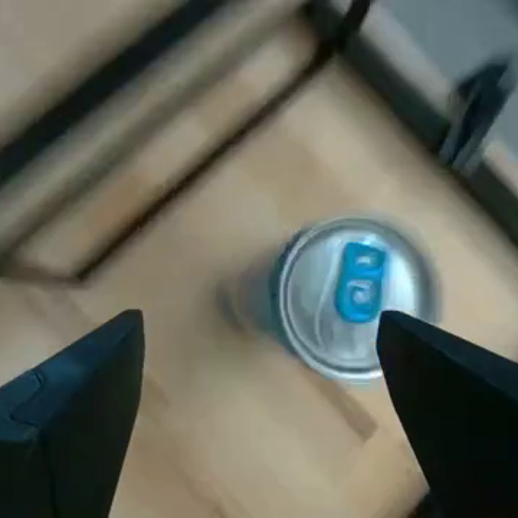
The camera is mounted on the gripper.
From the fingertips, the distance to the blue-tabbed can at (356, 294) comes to 4 centimeters.
